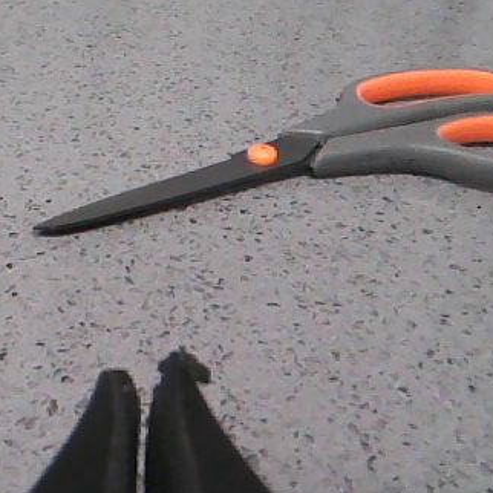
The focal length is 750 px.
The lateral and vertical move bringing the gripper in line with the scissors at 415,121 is ten centimetres to the right and zero centimetres up.
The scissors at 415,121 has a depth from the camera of twenty-eight centimetres.
